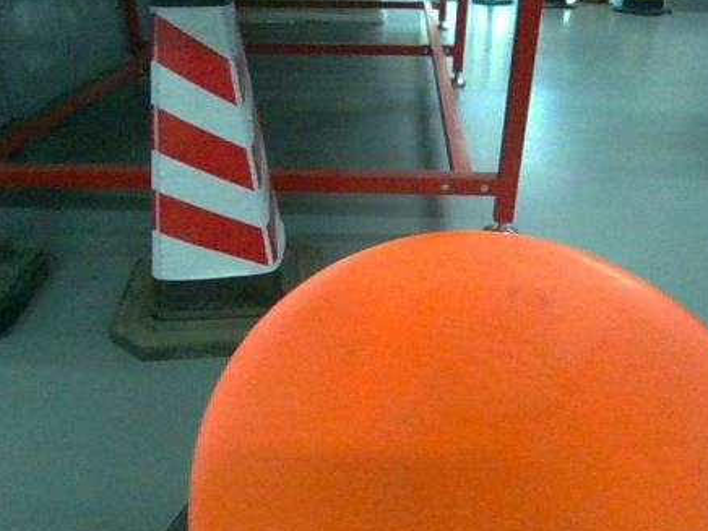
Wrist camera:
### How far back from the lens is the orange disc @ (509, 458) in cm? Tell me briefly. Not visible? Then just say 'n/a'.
7.2 cm, roughly.

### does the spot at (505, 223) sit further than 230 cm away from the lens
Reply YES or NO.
NO.

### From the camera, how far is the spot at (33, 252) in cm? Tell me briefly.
Around 127.7 cm.

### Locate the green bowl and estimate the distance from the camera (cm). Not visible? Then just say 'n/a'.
n/a

